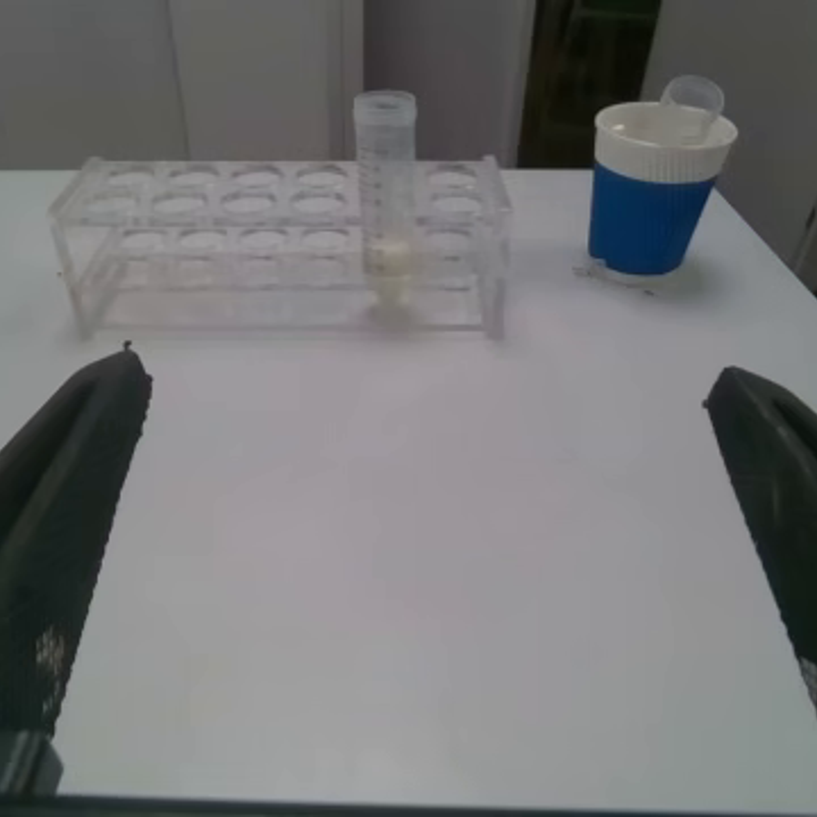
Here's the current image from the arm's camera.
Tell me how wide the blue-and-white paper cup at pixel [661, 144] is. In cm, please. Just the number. 6.4
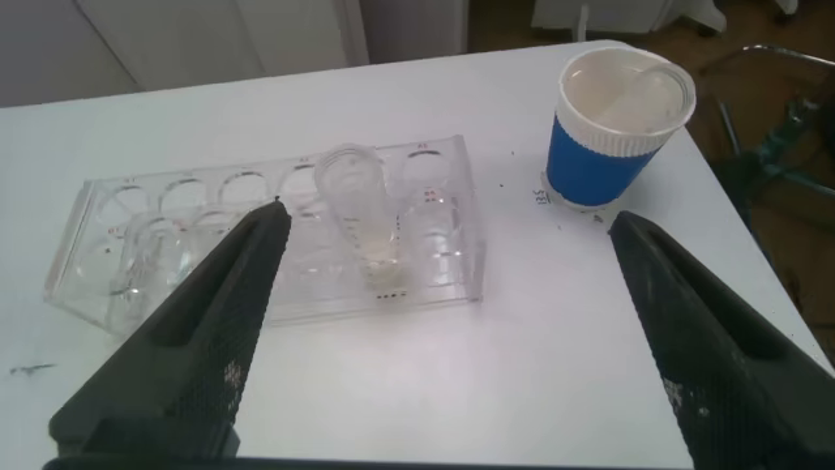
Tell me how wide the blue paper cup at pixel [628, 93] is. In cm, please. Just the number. 7.1
